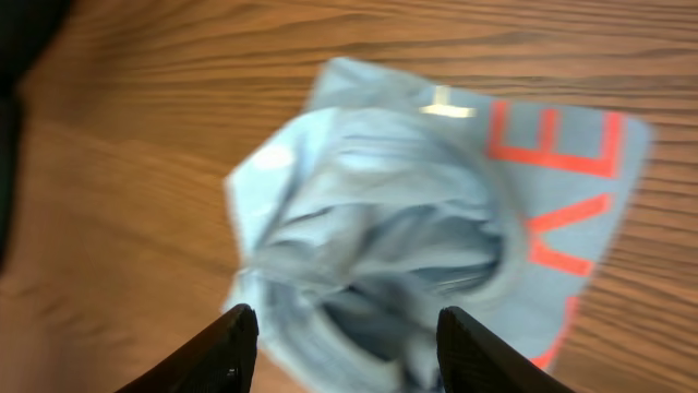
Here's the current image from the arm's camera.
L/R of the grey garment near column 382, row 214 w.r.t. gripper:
right
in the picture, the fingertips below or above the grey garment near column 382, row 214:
below
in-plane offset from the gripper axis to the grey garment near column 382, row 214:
2.0 cm to the right and 2.4 cm down
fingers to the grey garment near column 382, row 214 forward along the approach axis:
10.9 cm
